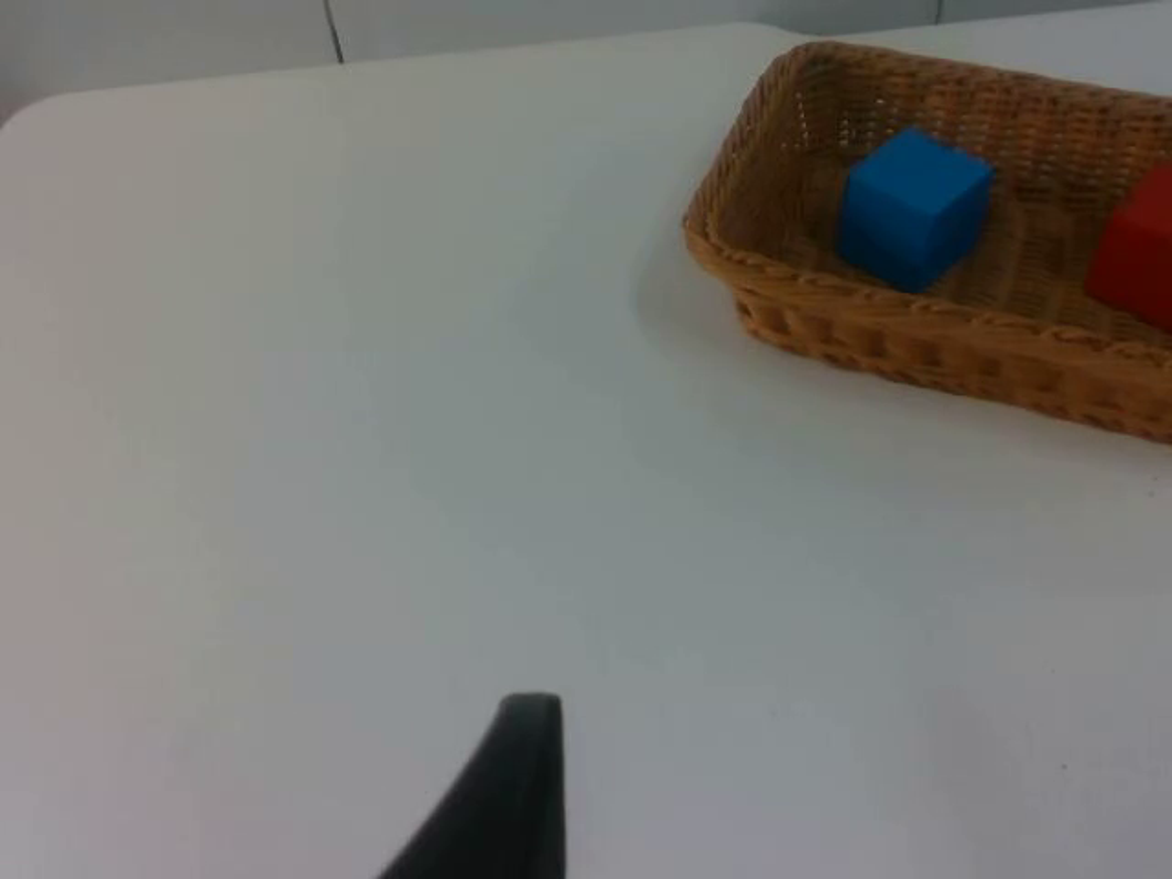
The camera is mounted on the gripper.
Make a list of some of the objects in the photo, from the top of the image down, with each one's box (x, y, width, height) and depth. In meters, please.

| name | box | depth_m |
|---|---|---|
| brown wicker basket | [685, 42, 487, 399] | 0.461 |
| blue cube | [837, 128, 156, 165] | 0.517 |

